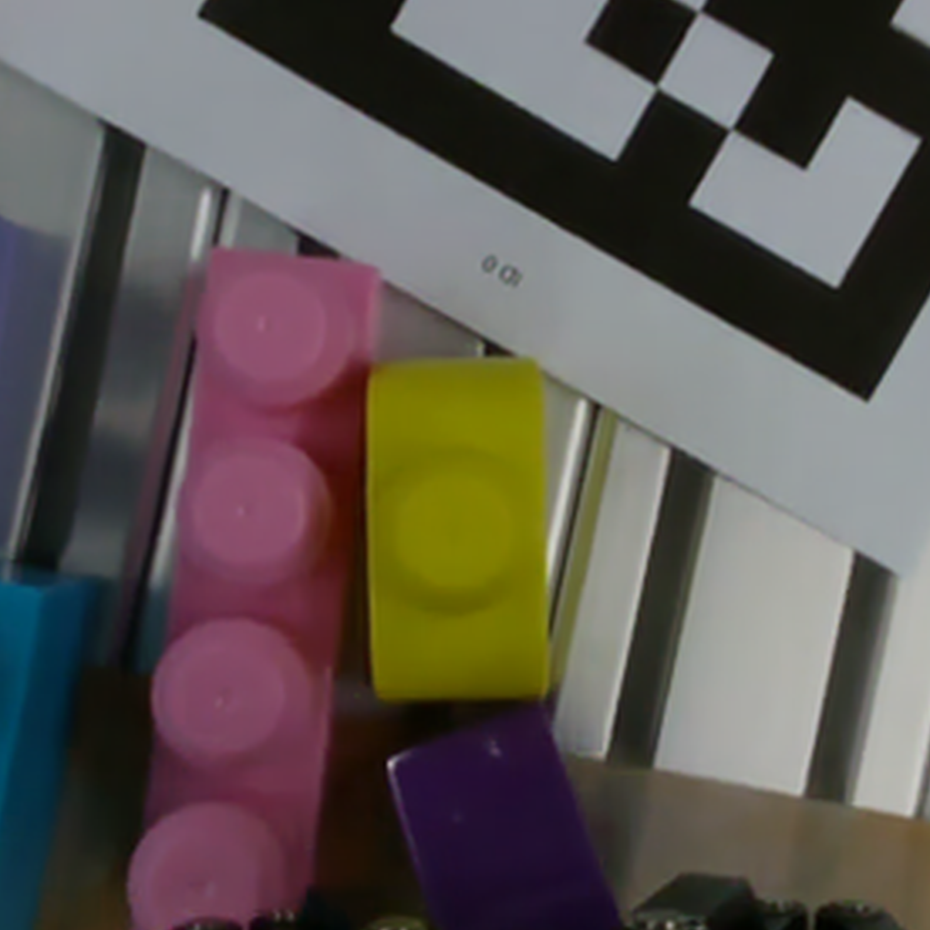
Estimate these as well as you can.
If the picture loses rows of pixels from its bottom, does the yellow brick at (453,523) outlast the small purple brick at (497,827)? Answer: Yes
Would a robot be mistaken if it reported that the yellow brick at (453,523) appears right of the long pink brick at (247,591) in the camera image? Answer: No
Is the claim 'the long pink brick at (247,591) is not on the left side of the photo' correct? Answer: No
